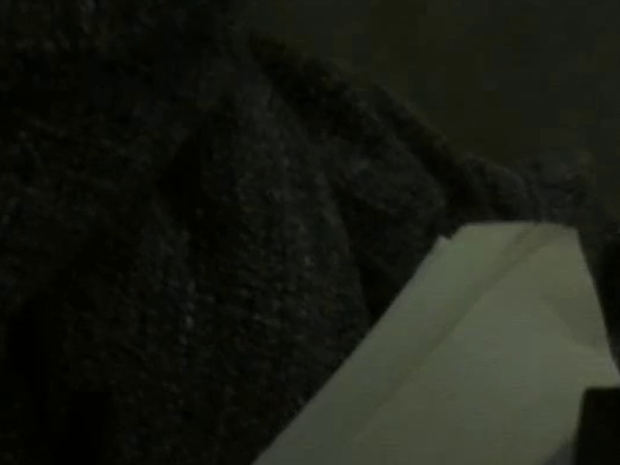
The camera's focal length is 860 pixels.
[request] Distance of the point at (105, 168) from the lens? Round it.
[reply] The camera is 20 cm from the point at (105, 168).
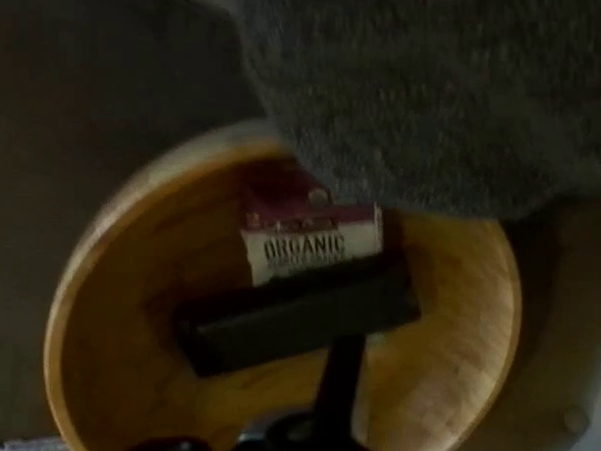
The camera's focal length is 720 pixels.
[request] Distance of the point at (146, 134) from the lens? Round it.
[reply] The camera is 48 cm from the point at (146, 134).
